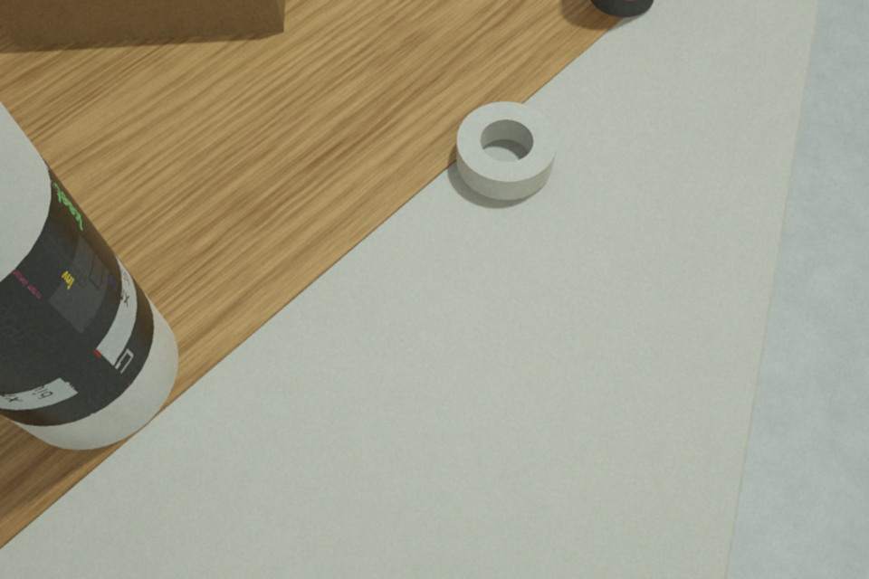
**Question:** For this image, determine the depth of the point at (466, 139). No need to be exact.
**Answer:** 466mm

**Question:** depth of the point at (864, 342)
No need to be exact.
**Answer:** 1283mm

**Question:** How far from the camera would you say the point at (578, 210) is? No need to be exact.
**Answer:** 467mm

